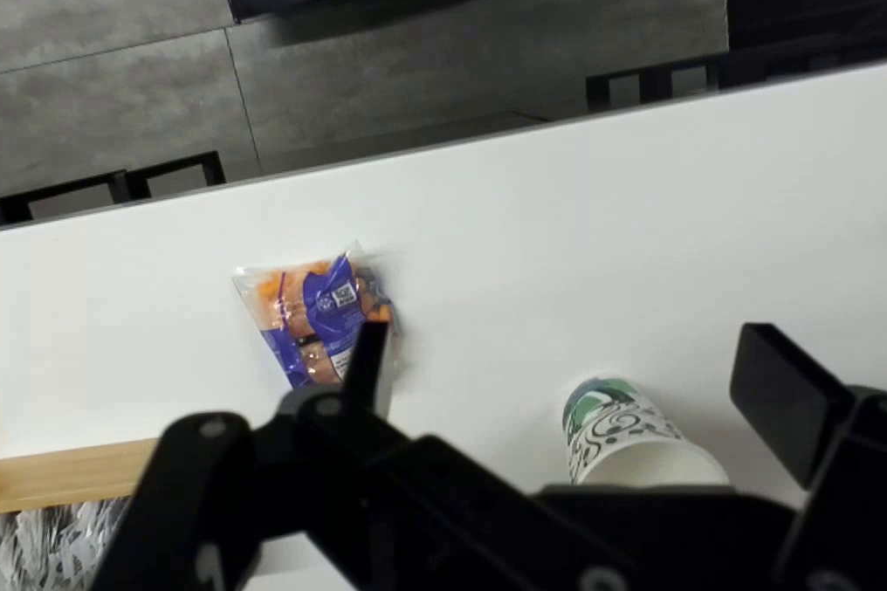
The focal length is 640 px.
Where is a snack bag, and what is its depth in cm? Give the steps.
Location: (313, 299)
Edge pixels: (265, 339), (376, 276)
Apparent size = sqrt((376 - 265)**2 + (339 - 276)**2) = 128 px
Actual size ~ 8.3 cm
Depth = focal length * actual size / apparent size = 640 * 8.3 / 128 = 41.5 cm
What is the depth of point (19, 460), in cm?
47.4
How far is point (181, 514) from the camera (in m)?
0.088
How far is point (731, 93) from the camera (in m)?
0.402
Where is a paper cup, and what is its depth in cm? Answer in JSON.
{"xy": [631, 450], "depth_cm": 35.1}
